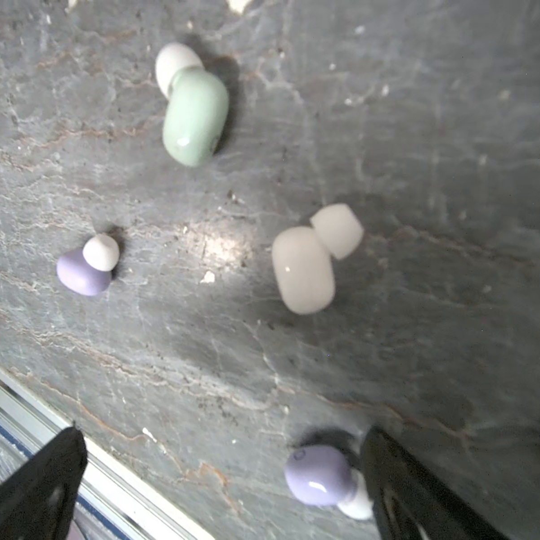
lateral correction for the lilac oval charging case at x=86, y=280: Left
jaw tips to the lilac oval charging case at x=86, y=280 forward along the approach axis: 38 millimeters
the lilac earbud at x=323, y=480 horizontal side vs hand: Right
